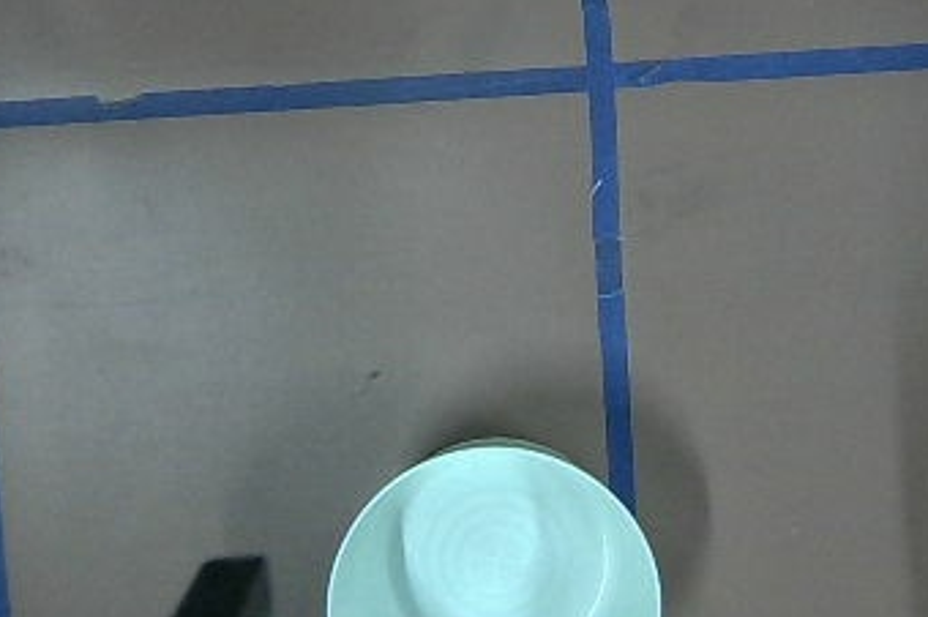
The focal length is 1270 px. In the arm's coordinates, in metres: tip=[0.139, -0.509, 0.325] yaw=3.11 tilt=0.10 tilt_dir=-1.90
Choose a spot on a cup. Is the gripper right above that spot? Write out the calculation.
Cup: pixel (492, 591)
Going straight down, the gripper lands at: (572, 266)
Offset right in the image ≈ -0.035 m
Offset up in the image ≈ -0.127 m
Image right, in the arm's axes = (cos(yaw), sin(yaw)) = (cos(3.11), sin(3.11)) = (-1.000, 0.032)
Image up, in the arm's axes = (-sin(yaw), cos(yaw)) = (-0.032, -1.000)
Move = offset right × image right + offset up × image up = -0.035 × (-1.000, 0.032) + (-0.127) × (-0.032, -1.000) = (0.039, 0.126) m
New position = tip + move = (0.139, -0.509) + (0.039, 0.126) = (0.178, -0.383) m
Length of the move = √(0.039² + 0.126²) = 0.132 m
Lined up (within 0.02 m)? 0.132 ≥ 0.02, so no
